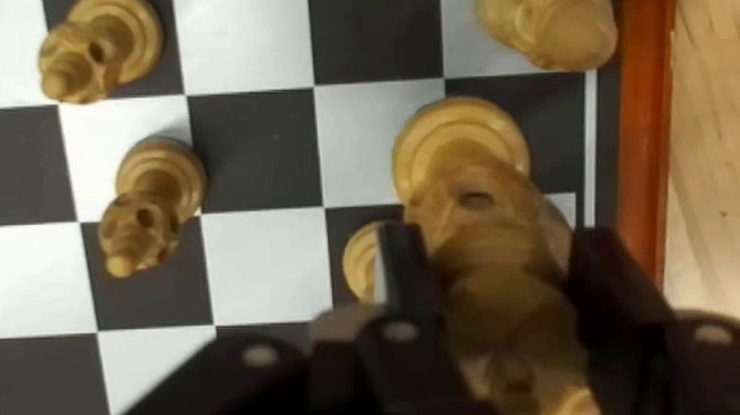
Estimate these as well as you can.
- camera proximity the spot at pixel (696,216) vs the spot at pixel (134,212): the spot at pixel (134,212)
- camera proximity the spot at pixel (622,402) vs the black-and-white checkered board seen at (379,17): the spot at pixel (622,402)
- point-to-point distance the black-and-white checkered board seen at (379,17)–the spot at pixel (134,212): 93mm
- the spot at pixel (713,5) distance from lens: 300mm
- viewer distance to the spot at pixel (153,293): 308mm
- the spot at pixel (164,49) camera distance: 281mm
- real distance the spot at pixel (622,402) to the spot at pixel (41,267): 215mm
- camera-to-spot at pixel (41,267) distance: 305mm
